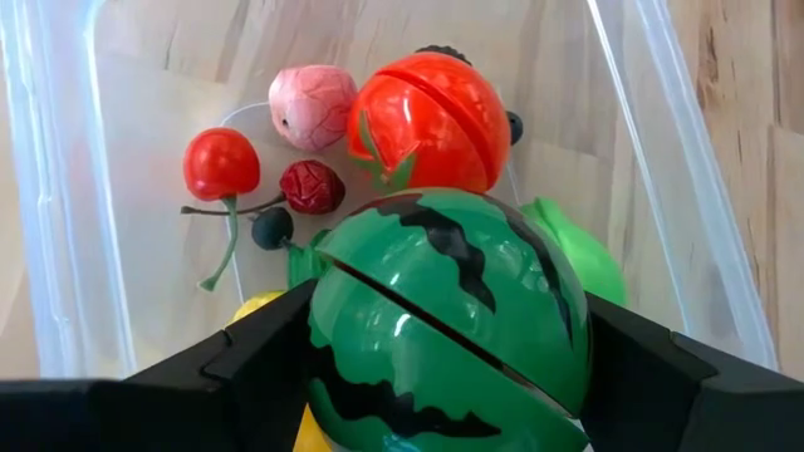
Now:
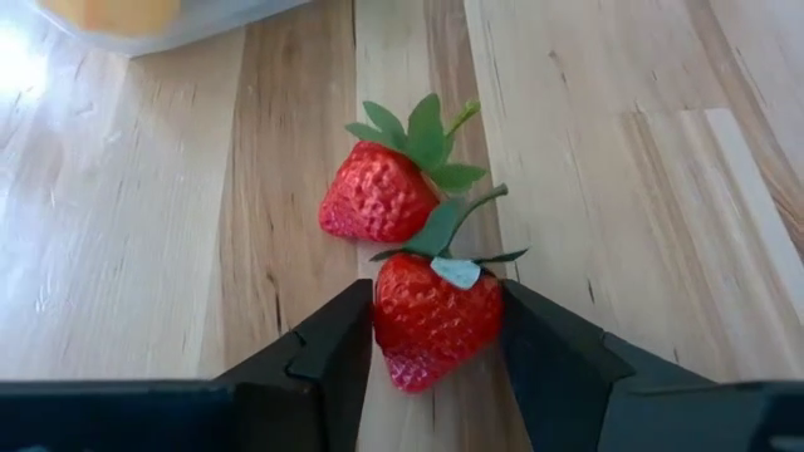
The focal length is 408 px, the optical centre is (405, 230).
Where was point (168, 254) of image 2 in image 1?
out of view
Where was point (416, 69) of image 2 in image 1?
out of view
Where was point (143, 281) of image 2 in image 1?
out of view
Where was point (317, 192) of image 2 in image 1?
out of view
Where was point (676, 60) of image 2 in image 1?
out of view
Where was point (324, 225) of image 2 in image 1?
out of view
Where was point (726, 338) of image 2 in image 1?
out of view
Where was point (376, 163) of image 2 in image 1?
out of view
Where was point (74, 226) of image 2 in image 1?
out of view
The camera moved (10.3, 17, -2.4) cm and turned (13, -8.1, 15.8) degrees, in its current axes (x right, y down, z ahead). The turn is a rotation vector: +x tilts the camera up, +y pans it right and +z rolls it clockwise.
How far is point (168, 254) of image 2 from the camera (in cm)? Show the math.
Match in image 1: out of view, so can't triangulate
Estimated depth ≈ 12.5 cm
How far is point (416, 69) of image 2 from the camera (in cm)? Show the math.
Match in image 1: out of view, so can't triangulate
Estimated depth ≈ 15.1 cm
